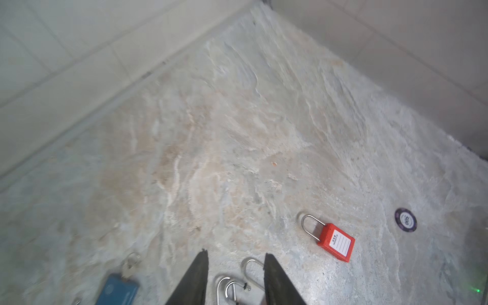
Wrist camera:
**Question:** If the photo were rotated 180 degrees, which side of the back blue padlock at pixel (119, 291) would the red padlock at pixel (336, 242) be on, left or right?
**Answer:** left

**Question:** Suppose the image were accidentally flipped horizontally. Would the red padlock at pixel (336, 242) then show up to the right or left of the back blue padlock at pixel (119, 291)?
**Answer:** left

